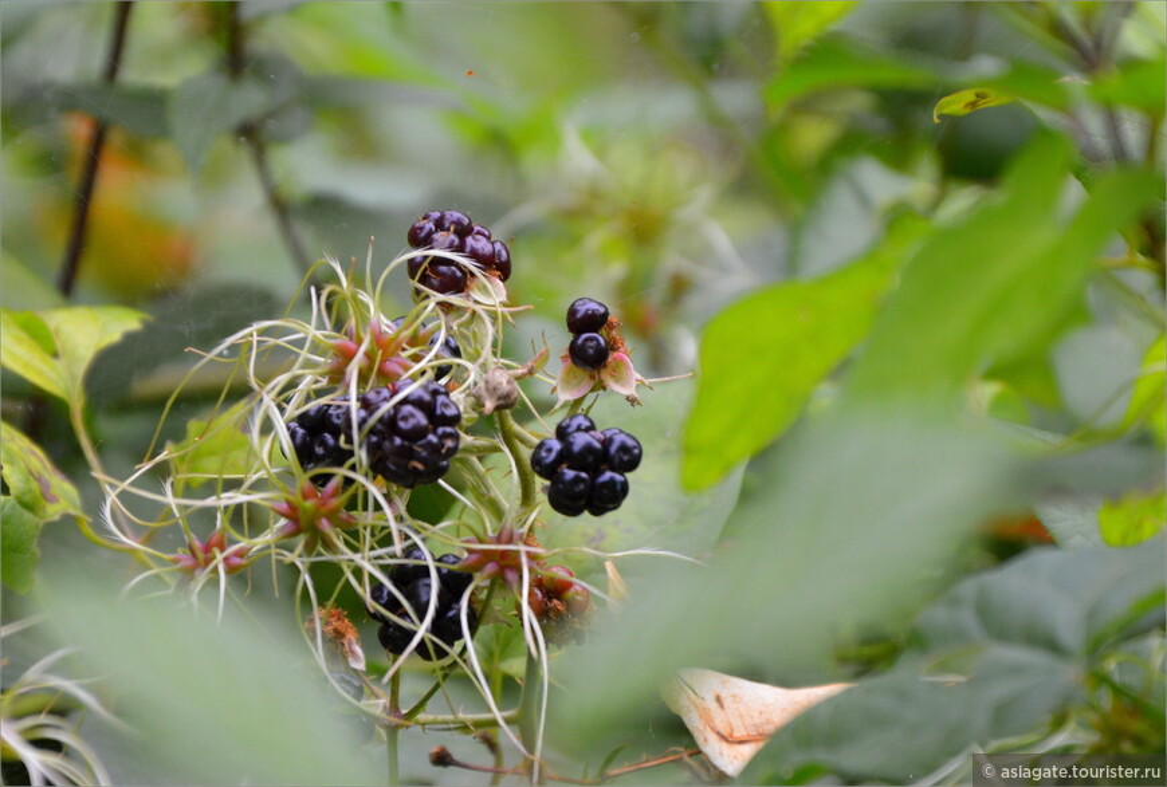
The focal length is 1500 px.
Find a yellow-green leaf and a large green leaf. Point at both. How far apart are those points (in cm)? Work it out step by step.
Yellow-green leaf: pixel (781, 355), depth ≈ 16.9 cm
Large green leaf: pixel (797, 562), depth ≈ 13.6 cm
Difference in the image plane ≈ 2.0 cm
Depth difference = 16.9 − 13.6 = 3.3 cm
Total distance = √(difference in the image plane² + depth difference²) = √(2.0² + 3.3²) = 3.9 cm
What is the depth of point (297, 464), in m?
0.218
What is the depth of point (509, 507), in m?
0.220
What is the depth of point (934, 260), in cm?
14.8
